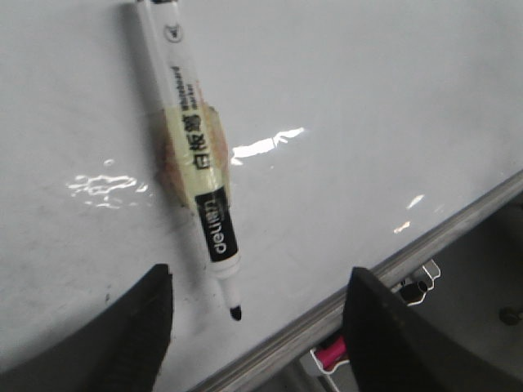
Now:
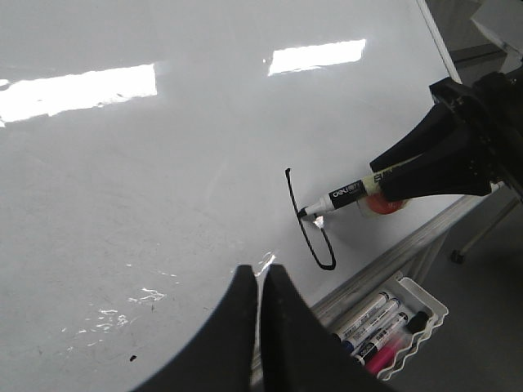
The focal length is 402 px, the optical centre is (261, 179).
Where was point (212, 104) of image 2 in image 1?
out of view
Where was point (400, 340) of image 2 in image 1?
hidden
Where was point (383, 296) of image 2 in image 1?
hidden
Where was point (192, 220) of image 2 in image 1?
hidden
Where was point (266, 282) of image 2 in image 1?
on the gripper
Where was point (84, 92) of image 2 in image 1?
out of view
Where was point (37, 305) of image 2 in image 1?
out of view
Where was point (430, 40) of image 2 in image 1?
out of view
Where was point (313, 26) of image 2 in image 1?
out of view
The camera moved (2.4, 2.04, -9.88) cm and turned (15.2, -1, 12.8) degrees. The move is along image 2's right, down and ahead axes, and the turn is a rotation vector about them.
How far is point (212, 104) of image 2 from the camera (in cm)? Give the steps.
Same point in image 1: out of view, so can't triangulate
Depth ≈ 30.9 cm
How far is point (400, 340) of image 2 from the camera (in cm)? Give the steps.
Same point in image 1: hidden, so can't triangulate
Depth ≈ 49.5 cm
